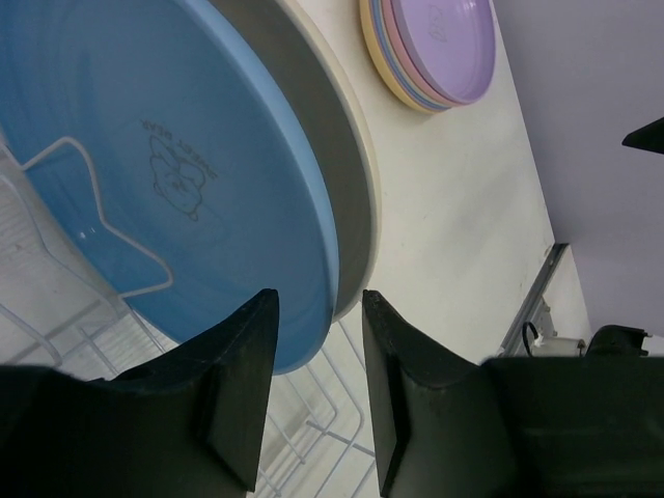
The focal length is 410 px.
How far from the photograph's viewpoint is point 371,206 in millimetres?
146

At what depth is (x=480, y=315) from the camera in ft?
2.00

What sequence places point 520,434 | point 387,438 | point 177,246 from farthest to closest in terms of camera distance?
point 177,246 > point 387,438 > point 520,434

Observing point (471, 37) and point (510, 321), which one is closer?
point (471, 37)

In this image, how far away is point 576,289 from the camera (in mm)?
894

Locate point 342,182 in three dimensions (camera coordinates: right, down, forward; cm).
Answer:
(0.3, -2.6, 14.4)

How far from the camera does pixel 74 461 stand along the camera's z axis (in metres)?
0.04

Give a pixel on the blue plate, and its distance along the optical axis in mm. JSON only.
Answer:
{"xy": [115, 115], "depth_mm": 166}

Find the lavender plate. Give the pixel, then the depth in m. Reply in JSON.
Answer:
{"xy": [441, 35], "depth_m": 0.482}

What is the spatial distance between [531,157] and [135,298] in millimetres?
771

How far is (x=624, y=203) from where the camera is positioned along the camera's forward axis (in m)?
0.77

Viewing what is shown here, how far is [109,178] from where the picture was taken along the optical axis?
19.4cm

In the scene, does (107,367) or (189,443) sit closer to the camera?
(189,443)

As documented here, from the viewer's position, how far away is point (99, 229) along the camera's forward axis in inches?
8.81

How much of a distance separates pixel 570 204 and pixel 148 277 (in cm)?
84.3

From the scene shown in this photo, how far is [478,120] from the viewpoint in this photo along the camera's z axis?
62.4 centimetres

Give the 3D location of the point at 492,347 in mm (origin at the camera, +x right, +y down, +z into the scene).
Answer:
(246, 144, 631)

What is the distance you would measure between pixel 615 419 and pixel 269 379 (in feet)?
0.37

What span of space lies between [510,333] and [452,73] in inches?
16.80

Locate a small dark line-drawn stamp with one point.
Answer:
(178, 171)
